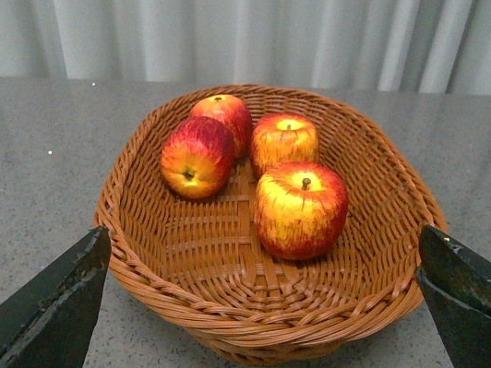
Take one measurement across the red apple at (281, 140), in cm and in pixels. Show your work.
True size ≈ 6.4 cm
Edges: (250, 150), (316, 131)
Size in pixels = √((316 − 250)² + (150 − 131)²) = 69 px
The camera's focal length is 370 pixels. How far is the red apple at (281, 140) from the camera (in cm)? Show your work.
Distance from the camera = focal length × true size / size in pixels = 370 × 6.4 / 69 = 34.3 cm
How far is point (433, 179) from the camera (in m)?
0.408
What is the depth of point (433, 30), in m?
0.633
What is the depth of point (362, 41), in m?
0.652
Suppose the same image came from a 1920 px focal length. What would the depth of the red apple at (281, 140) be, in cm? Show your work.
Distance from the camera = focal length × true size / size in pixels = 1920 × 6.4 / 69 = 178.1 cm
